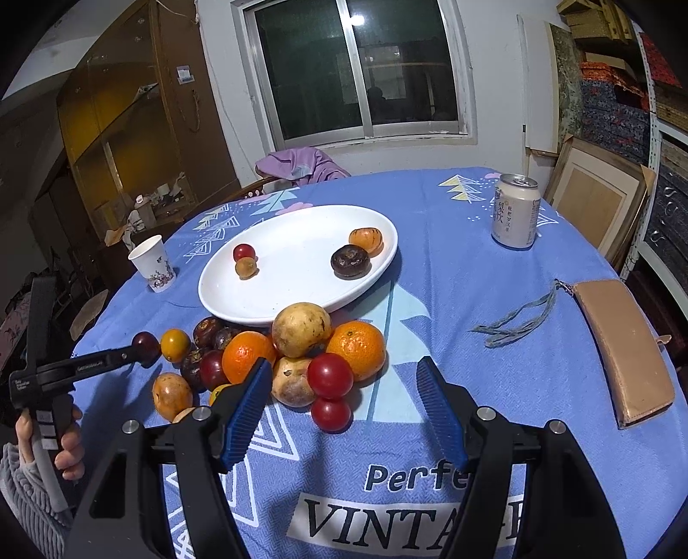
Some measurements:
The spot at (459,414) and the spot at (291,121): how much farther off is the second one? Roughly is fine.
49 in
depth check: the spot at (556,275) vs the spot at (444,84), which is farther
the spot at (444,84)
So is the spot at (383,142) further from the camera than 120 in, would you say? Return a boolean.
false
